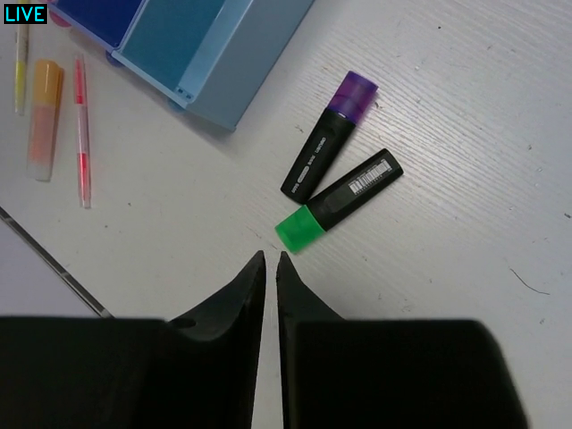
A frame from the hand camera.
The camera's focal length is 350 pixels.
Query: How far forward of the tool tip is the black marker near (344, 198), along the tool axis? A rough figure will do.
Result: I'd say 96 mm.
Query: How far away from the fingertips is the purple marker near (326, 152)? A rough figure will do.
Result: Distance is 138 mm.
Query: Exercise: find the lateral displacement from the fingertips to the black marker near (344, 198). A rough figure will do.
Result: Something like 49 mm to the right.
